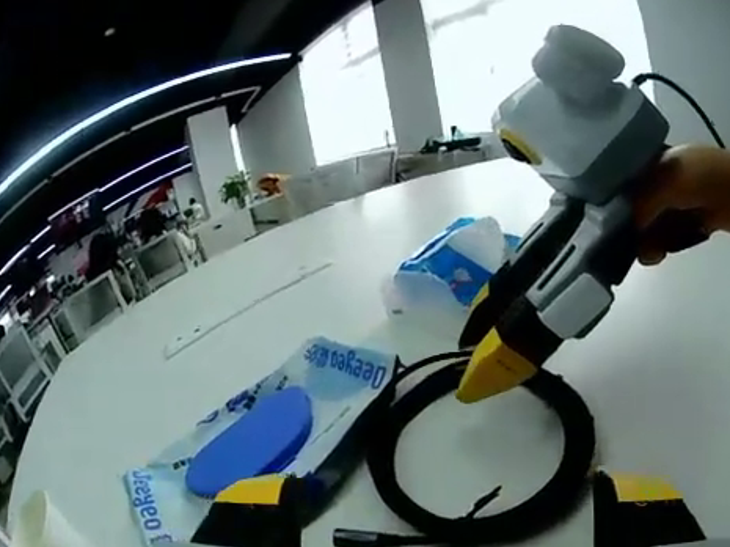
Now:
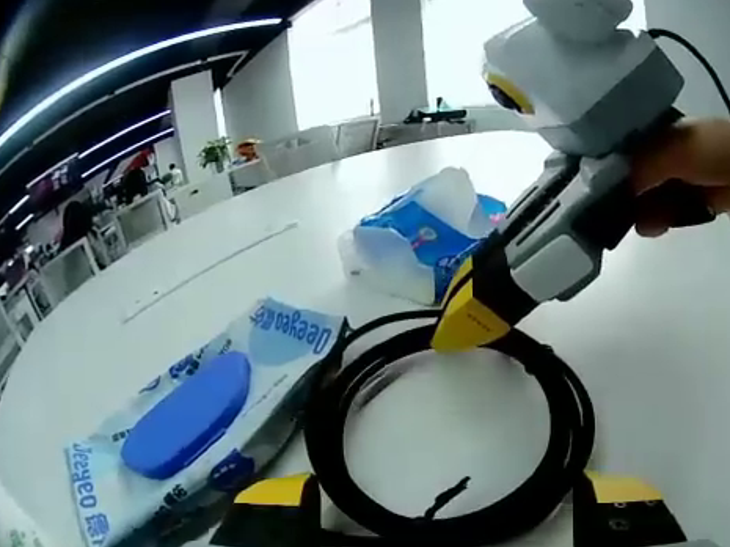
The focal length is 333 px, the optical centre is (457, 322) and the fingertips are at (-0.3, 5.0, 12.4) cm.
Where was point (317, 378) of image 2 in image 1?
[376, 410]
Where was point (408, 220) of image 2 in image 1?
[444, 263]
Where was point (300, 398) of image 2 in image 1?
[363, 428]
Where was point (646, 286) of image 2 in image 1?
[658, 308]
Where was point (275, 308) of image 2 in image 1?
[328, 347]
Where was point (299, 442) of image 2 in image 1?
[362, 465]
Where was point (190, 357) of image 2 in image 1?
[246, 392]
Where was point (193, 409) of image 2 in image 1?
[260, 439]
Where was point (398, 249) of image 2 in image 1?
[437, 290]
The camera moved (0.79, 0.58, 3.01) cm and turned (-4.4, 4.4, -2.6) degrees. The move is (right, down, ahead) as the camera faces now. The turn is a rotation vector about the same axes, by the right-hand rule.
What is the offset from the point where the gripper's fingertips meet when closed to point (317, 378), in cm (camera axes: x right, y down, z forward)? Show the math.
Match in image 1: (376, 410)
Lens distortion: too large to triangulate
Depth: about 16.8 cm
Right of the camera: about -7.6 cm
Down from the camera: about 3.0 cm
From the fingertips = (right, down, depth) - fingertips = (-7.6, 3.0, 16.8) - (-0.3, 5.0, 12.4) = (-7.3, -2.0, 4.4) cm
Would closing now pinch that exact spot? no
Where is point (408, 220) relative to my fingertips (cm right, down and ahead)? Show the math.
Match in image 1: (444, 263)
Lens distortion: too large to triangulate
Depth: about 23.6 cm
Right of the camera: about -3.6 cm
Down from the camera: about -7.5 cm
From the fingertips = (right, down, depth) - fingertips = (-3.6, -7.5, 23.6) - (-0.3, 5.0, 12.4) = (-3.3, -12.5, 11.2) cm
Would closing now pinch that exact spot? no
